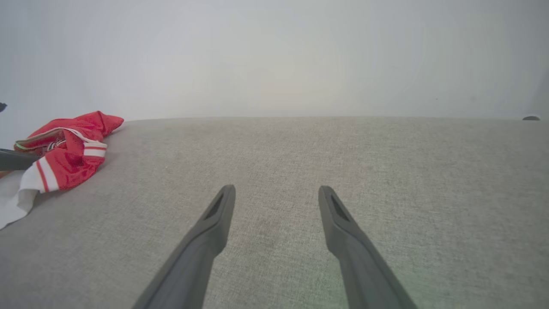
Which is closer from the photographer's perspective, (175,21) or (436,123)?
(436,123)

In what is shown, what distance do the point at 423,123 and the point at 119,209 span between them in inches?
13.56

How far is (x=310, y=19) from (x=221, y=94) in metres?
0.288

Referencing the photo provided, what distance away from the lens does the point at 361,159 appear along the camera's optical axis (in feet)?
0.668

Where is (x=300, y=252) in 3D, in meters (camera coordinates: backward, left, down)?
(-0.138, -0.018, 0.063)

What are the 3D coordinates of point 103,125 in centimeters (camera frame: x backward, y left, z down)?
(-39.4, 31.6, -5.5)

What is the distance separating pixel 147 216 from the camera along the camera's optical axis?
19.1cm

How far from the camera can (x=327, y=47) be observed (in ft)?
1.430

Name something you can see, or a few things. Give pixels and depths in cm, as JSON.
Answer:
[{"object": "pale wall", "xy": [275, 56], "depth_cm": 48.1}, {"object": "garment", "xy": [68, 155], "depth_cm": 26.9}]

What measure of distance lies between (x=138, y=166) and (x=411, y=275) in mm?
295

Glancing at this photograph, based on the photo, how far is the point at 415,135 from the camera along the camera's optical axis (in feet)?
0.748

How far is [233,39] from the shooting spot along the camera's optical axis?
0.489m

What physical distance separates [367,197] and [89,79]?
0.898m

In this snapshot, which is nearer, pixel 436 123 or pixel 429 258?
pixel 429 258

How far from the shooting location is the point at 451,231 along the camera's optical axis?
13.2 cm

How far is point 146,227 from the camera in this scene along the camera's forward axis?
0.181m

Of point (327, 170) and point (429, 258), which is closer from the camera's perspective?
point (429, 258)

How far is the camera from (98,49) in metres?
0.622
